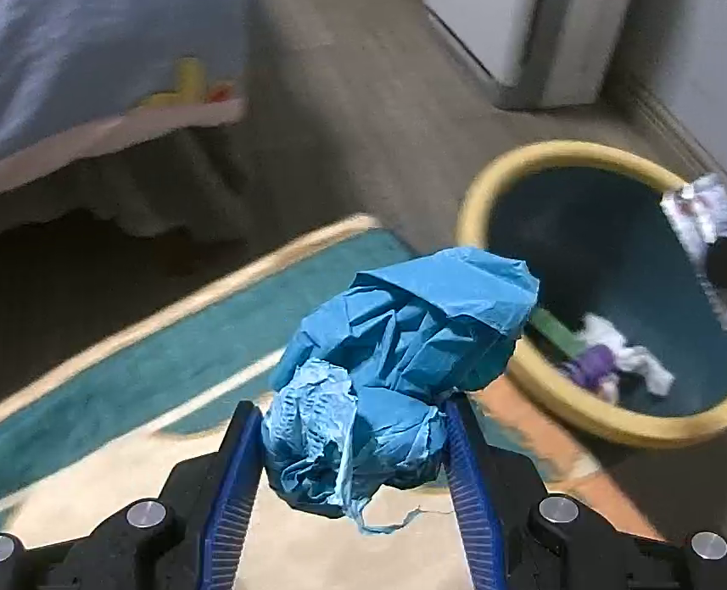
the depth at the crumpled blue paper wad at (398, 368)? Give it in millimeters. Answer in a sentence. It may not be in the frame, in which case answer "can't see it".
Its depth is about 113 millimetres.

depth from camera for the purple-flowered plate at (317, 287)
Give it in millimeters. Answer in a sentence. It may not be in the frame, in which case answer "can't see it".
can't see it

